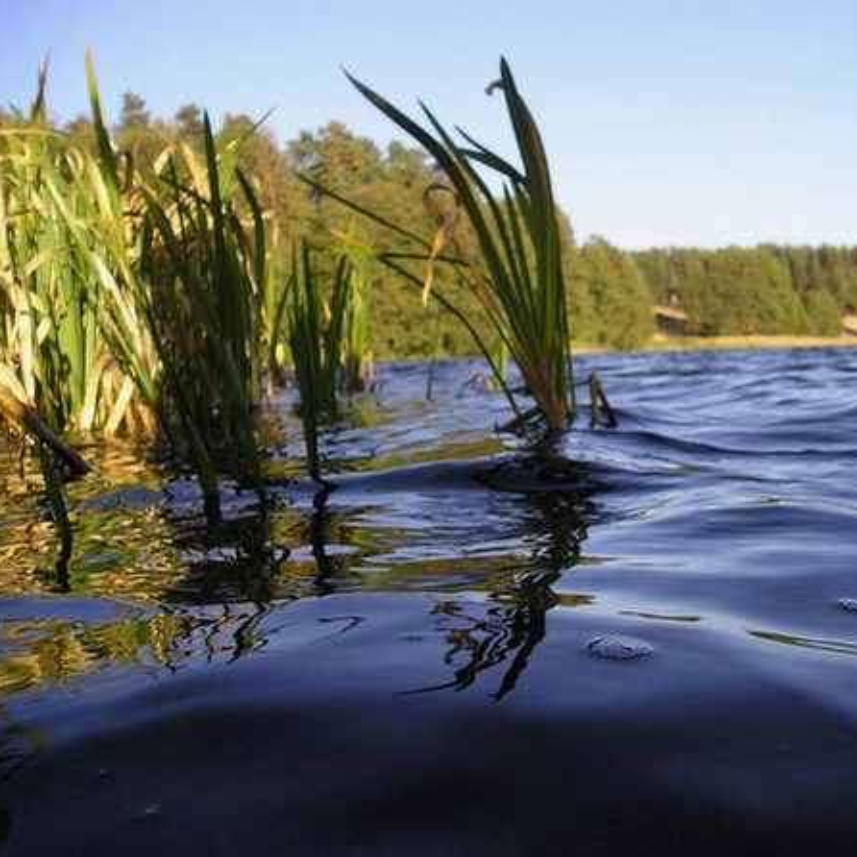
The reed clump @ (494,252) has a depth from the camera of 5.4 ft.
